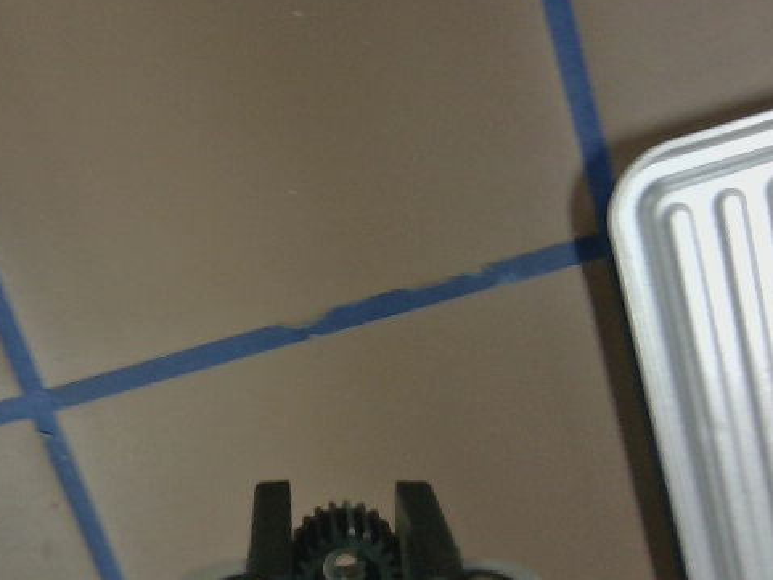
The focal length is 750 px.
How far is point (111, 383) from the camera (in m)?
0.304
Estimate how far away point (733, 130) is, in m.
0.268
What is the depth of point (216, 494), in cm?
31.5
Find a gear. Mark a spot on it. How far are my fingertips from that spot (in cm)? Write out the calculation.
Where the fingertips would meet: pixel (342, 529), depth: about 16.0 cm
Gear: pixel (346, 550), depth: about 13.4 cm
Ahead = object depth - fingertip depth = 13.4 - 16.0 = -2.6 cm
Right of the fingertips: about -0.1 cm
Down from the fingertips: about -0.6 cm
Distance = sqrt(ahead^2 + right^2 + down^2) = sqrt((-2.6)^2 + (-0.1)^2 + (-0.6)^2) = 2.7 cm
